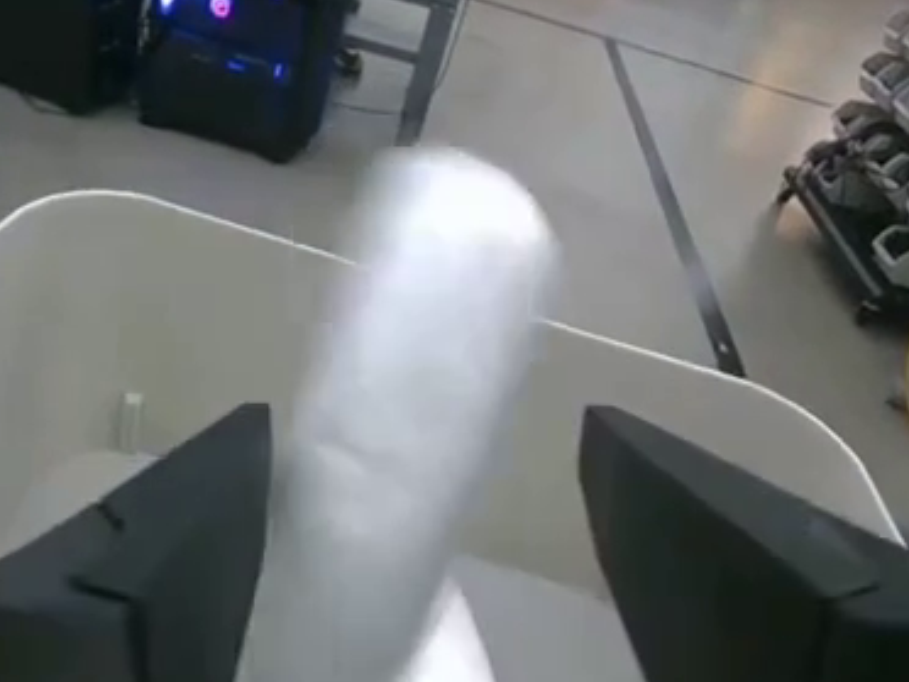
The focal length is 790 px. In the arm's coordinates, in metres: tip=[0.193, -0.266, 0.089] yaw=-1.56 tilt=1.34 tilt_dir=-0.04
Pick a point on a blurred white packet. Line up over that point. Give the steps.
Blurred white packet: at (409, 416)
Going straight down, the gripper lands at: (440, 430)
Error right in the image: about -0.005 m
Error up in the image: about 0.001 m
Image right, in the arm's axes = (cos(yaw), sin(yaw)) = (cos(-1.56), sin(-1.56)) = (0.011, -1.000)
Image up, in the arm's axes = (-sin(yaw), cos(yaw)) = (1.000, 0.011)
Move = error right * image right + error up * image up = -0.005 * (0.011, -1.000) + 0.001 * (1.000, 0.011) = (0.001, 0.005) m
New position = tip + move = (0.193, -0.266) + (0.001, 0.005) = (0.194, -0.261) m
Length of the move = sqrt(0.001^2 + 0.005^2) = 0.005 m
Lined up before moving (within 0.02 m)? 0.005 < 0.02, so yes
